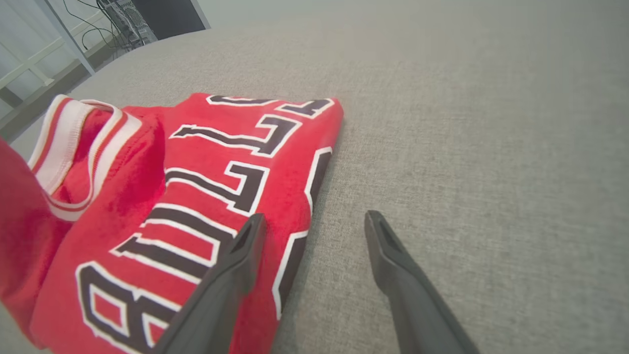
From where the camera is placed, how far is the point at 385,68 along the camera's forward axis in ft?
0.65

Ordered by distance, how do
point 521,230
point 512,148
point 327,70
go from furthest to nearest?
point 327,70 → point 512,148 → point 521,230

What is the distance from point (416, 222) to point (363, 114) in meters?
0.09

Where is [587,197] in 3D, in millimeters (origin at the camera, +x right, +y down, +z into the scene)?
(115, 8, 99)

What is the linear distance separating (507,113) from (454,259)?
9.0 centimetres

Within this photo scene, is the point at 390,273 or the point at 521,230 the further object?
the point at 521,230

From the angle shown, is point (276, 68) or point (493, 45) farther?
point (276, 68)

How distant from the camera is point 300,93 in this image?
8.30 inches

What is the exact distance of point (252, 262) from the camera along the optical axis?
84mm

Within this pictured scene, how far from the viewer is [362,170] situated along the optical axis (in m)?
0.14

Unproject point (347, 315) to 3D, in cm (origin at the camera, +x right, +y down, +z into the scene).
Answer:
(1.4, 5.9, 10.1)

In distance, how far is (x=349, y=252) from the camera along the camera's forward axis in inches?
4.53

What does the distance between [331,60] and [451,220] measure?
0.591 feet

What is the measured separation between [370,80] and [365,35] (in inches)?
3.18

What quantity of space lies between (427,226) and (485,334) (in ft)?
0.15

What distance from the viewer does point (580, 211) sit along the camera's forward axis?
9.7 centimetres

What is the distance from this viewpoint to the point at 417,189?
123 millimetres

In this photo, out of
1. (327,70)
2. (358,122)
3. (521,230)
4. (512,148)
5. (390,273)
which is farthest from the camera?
(327,70)

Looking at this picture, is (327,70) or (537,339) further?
(327,70)

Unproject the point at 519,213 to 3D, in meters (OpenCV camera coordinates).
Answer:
(0.088, 0.015, 0.103)

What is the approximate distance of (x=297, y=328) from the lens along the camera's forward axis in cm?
10.4

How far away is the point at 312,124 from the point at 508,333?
4.78 inches

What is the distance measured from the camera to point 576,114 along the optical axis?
0.12 m
